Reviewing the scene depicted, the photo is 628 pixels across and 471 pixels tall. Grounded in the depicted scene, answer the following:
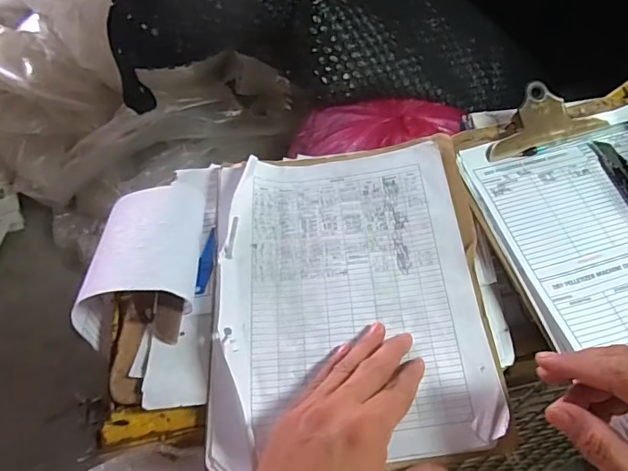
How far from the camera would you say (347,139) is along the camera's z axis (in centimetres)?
131.0

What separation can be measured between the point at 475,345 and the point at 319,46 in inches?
40.62

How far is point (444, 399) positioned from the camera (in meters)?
0.38

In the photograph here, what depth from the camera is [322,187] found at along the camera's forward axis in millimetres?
490

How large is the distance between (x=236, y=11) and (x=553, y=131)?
3.139 ft

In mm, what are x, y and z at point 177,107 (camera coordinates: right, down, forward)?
(-463, -446, 1796)

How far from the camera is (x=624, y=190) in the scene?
1.434ft

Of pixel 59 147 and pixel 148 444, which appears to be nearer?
pixel 148 444

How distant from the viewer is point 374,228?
1.512 feet

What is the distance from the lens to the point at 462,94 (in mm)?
1455

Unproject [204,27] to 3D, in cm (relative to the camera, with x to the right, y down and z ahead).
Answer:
(-25.9, -50.4, 123.2)

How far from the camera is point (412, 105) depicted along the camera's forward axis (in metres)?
1.36

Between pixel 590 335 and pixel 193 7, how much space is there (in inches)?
45.33

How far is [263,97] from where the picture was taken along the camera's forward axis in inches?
64.57

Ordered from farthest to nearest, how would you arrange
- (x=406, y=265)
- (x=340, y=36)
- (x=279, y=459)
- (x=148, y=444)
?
(x=340, y=36)
(x=406, y=265)
(x=148, y=444)
(x=279, y=459)

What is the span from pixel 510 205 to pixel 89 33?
166.7 centimetres

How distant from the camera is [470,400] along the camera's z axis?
37.1 centimetres

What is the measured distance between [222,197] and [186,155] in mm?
1264

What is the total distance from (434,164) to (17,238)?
1931 mm

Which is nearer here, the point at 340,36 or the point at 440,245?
the point at 440,245

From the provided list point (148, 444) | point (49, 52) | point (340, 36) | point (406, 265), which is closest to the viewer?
point (148, 444)

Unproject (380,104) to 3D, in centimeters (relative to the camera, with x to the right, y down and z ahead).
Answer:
(18.6, -36.3, 134.8)

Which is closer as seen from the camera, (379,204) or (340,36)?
(379,204)
